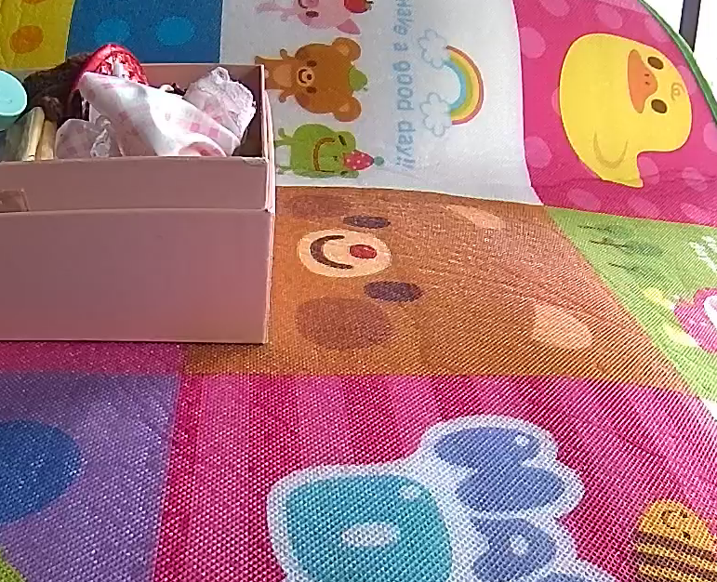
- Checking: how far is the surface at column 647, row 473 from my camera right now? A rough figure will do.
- ~20 cm.
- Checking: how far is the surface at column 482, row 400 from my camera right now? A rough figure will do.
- ~22 cm.
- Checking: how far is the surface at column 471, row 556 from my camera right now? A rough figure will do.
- ~16 cm.
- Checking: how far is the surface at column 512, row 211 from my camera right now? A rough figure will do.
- ~40 cm.
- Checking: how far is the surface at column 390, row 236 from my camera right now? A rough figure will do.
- ~34 cm.
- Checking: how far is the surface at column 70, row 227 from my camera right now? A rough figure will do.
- ~21 cm.
